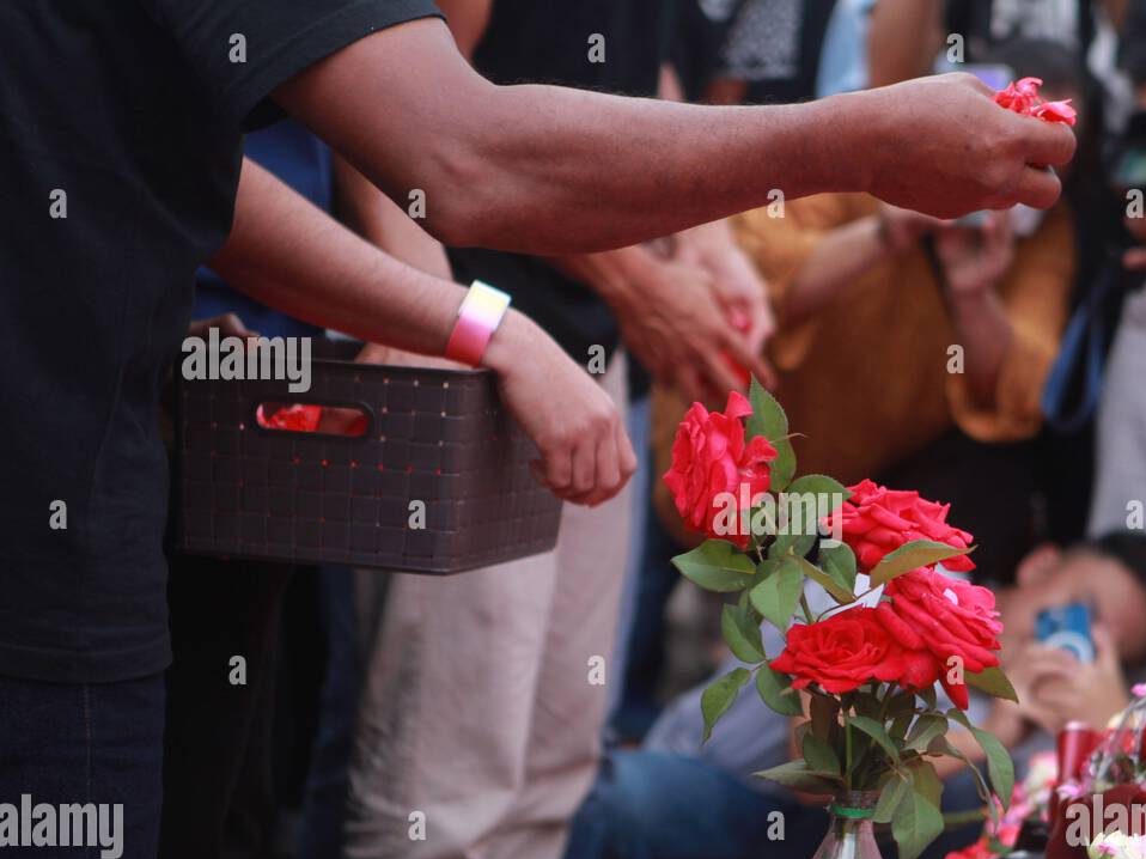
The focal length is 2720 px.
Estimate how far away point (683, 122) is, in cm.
189.5
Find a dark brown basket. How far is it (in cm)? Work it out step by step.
Position in the image: (363, 471)
Endpoints: (180, 462), (559, 500)
Apparent size = √((559 − 180)² + (500 − 462)²) = 381 px
Real size ≈ 30.2 cm
Distance from the camera = focal length × real size / apparent size = 2720 × 30.2 / 381 = 215.6 cm
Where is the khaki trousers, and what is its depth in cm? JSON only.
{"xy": [470, 775], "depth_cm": 282.8}
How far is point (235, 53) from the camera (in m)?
1.80
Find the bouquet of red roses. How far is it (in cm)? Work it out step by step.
Position in the image: (860, 621)
Endpoints: (701, 407), (995, 812)
Apparent size = √((995 − 701)² + (812 − 407)²) = 500 px
Real size ≈ 33.3 cm
Distance from the camera = focal length × real size / apparent size = 2720 × 33.3 / 500 = 181.2 cm
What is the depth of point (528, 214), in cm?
189.2
